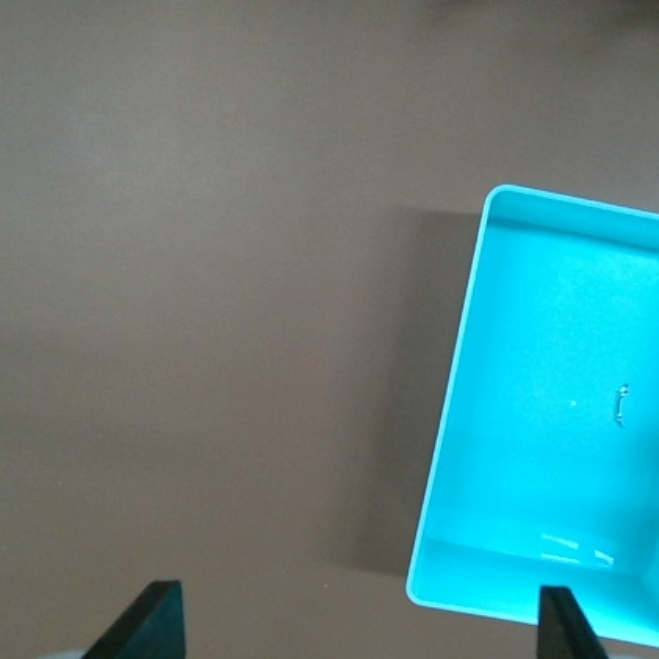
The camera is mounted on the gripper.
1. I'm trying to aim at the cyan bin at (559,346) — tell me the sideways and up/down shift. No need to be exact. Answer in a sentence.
Centering the claw on the cyan bin means moving it 0.15 m to the right and 0.04 m up.
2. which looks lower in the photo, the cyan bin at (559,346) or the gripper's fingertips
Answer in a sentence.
The gripper's fingertips are lower in the photo.
